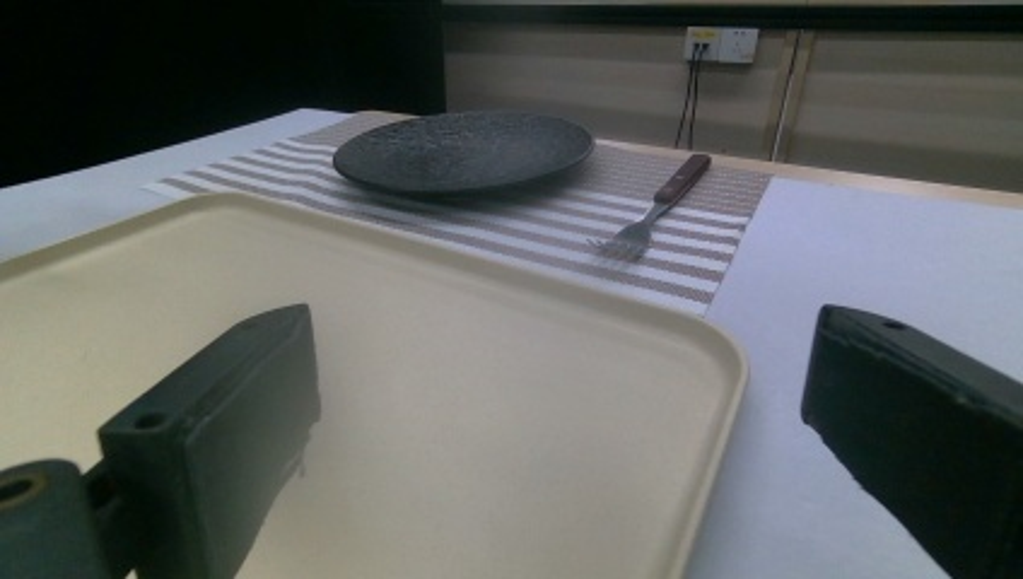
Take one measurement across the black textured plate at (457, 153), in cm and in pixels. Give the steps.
Real span ≈ 20.0 cm
Edges: (334, 164), (591, 142)
Apparent span = √((591 − 334)² + (164 − 142)²) = 258 px
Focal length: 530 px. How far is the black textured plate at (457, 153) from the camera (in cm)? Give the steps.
Depth = focal length × real span / apparent span = 530 × 20.0 / 258 = 41.1 cm
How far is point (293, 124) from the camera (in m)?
0.59
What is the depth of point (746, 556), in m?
0.15
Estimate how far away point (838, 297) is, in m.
0.26
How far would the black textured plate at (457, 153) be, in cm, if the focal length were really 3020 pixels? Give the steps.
Depth = focal length × real span / apparent span = 3020 × 20.0 / 258 = 234.1 cm
